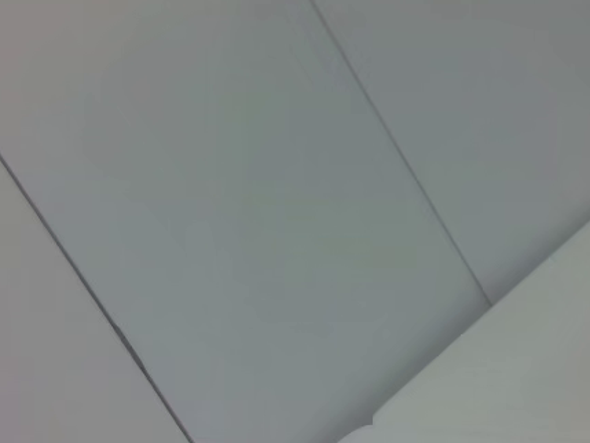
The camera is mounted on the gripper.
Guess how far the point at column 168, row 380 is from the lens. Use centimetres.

It's about 83.0 cm away.

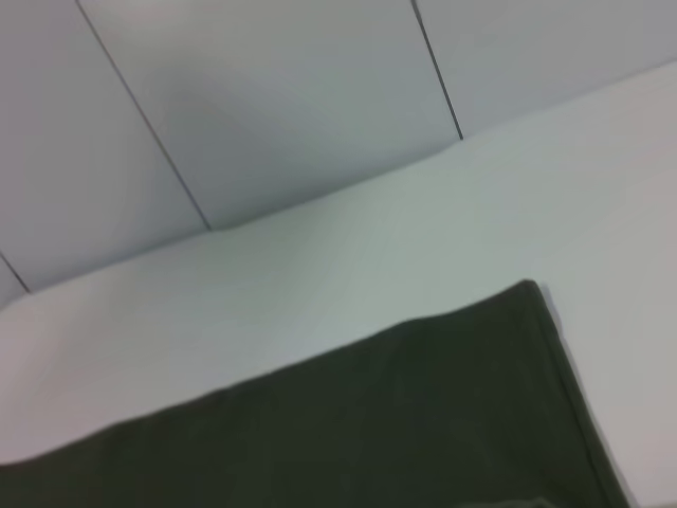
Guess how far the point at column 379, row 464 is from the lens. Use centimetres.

It's about 39.9 cm away.

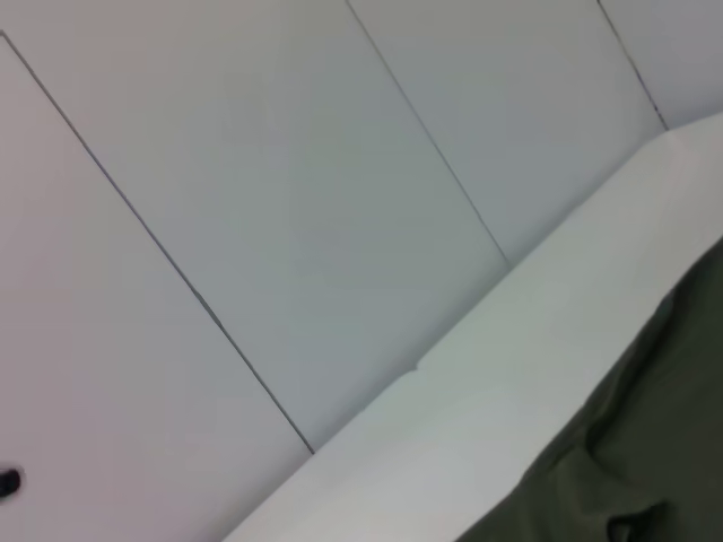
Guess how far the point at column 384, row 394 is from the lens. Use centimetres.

It's about 85.0 cm away.

